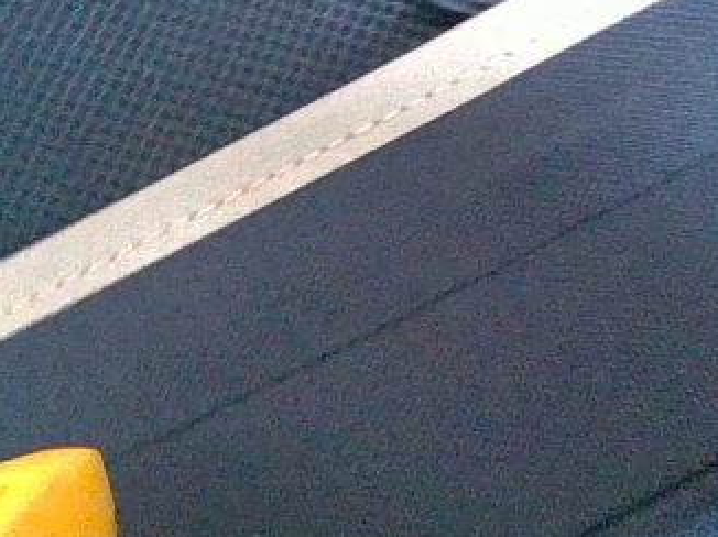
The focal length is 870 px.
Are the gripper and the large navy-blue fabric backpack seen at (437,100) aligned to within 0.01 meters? No.
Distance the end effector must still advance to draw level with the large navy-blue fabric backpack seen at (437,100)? 3.1 centimeters.
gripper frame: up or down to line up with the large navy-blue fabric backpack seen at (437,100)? Up.
